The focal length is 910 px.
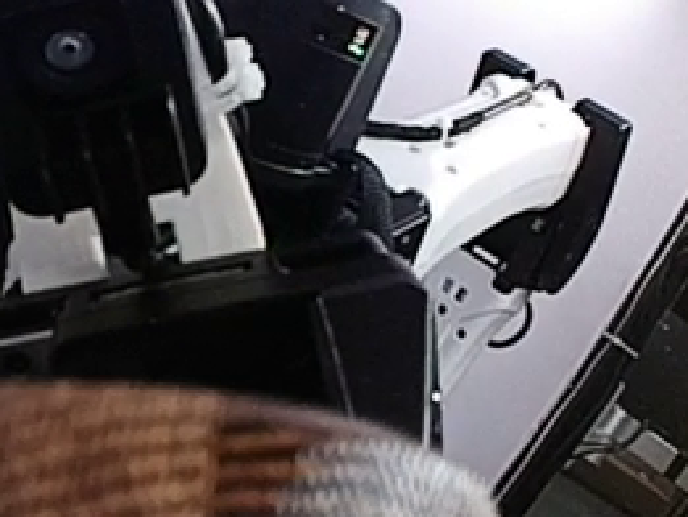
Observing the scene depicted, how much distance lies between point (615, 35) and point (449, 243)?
1.669 feet

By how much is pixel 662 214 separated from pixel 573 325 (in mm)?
137

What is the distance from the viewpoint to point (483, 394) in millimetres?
843

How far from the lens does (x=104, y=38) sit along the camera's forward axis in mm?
130

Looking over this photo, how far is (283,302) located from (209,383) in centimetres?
2.2

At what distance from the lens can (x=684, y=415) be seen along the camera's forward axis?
0.87 m

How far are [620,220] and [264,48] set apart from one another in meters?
0.66

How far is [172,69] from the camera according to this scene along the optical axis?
5.40 inches

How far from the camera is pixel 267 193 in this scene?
248 mm

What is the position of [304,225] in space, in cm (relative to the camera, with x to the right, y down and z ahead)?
(-1.2, -1.0, 28.3)

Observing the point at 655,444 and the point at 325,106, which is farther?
the point at 655,444

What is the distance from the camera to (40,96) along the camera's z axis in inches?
5.26

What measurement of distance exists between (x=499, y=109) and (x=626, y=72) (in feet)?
1.40

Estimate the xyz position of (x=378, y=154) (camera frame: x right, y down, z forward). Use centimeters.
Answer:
(1.4, -4.0, 35.3)

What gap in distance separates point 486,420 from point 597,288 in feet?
0.53

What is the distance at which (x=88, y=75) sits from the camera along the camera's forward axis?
0.439 ft

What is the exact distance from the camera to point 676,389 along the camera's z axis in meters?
0.86

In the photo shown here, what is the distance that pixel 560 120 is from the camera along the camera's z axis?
1.495 ft

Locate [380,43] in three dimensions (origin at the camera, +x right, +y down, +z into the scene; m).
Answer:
(0.011, -0.058, 0.244)
